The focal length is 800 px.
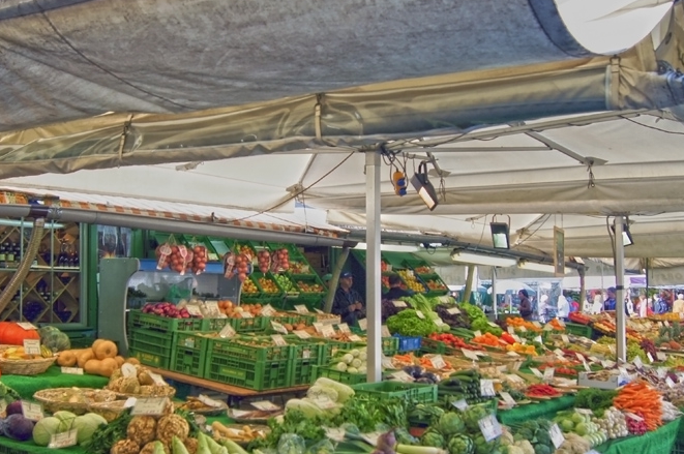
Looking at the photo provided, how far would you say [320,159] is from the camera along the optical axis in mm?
6958

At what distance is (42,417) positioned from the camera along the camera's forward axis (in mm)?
5108

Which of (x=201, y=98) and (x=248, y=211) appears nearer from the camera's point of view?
(x=201, y=98)

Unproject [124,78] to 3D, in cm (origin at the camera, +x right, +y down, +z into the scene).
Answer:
(-67, -46, 248)

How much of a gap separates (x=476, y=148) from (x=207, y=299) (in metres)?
4.24

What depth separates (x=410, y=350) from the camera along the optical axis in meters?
9.04

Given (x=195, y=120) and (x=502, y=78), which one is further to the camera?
(x=195, y=120)

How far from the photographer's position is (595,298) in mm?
27430

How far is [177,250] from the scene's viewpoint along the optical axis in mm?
8169

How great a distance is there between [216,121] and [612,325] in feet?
36.5

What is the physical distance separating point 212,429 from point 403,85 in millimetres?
2599

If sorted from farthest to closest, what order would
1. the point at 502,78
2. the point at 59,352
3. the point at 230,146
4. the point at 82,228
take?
the point at 82,228
the point at 59,352
the point at 230,146
the point at 502,78

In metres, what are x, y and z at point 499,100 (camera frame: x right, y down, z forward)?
(0.63, -0.51, 3.27)

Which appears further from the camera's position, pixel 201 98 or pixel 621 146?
pixel 621 146

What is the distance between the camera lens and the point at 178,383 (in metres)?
7.21

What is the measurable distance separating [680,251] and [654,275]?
5.73 metres

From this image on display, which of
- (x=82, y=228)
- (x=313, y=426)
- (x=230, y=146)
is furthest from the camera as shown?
(x=82, y=228)

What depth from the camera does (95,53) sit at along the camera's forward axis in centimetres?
229

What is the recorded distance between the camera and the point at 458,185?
7.04m

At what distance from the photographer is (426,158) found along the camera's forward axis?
6328 millimetres

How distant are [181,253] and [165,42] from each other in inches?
242

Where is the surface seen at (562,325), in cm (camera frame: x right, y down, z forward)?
(367, 164, 1345)

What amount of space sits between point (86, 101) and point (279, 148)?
4.18 feet
